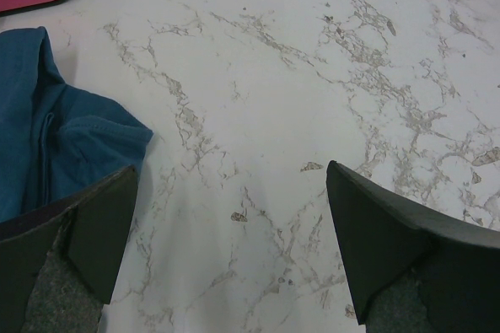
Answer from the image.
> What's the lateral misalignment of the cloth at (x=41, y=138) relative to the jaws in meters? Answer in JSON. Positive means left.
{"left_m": 0.126}
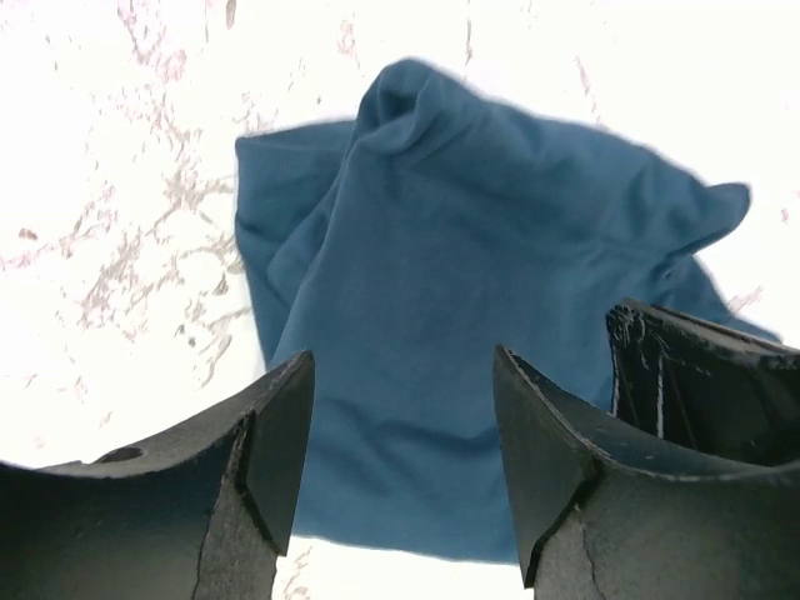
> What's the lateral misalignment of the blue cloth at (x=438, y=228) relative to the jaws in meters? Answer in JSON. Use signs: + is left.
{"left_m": -0.016}
